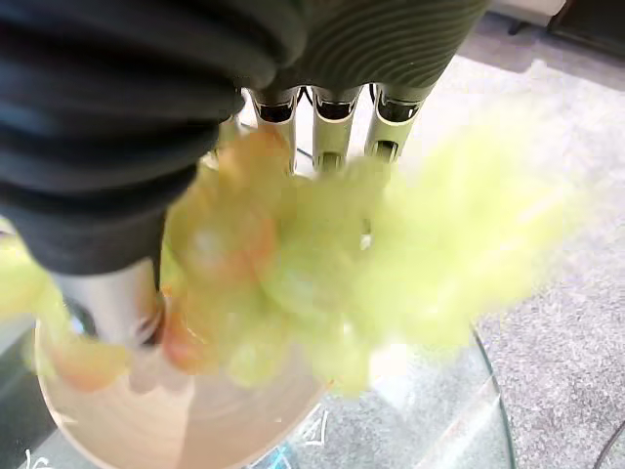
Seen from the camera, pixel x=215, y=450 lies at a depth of 11.2 cm.
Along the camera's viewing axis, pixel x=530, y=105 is 79.0 cm out.
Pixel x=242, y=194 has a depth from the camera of 8.5 cm.
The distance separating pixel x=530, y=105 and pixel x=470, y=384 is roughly 71.9 cm.
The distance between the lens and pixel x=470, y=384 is 52.8 cm.
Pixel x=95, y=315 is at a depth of 7.0 cm.
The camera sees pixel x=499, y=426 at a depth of 49.9 cm.
